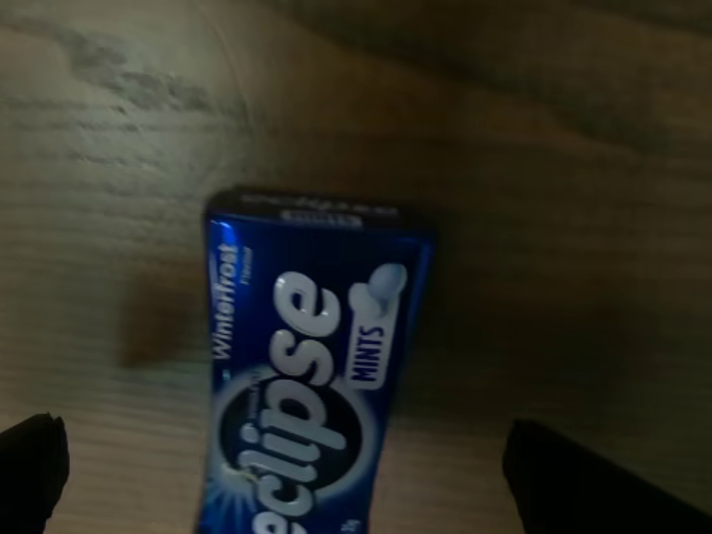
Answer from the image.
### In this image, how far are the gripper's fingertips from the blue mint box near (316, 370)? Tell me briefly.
From the end effector fingertips to the blue mint box near (316, 370) it is 2.2 cm.

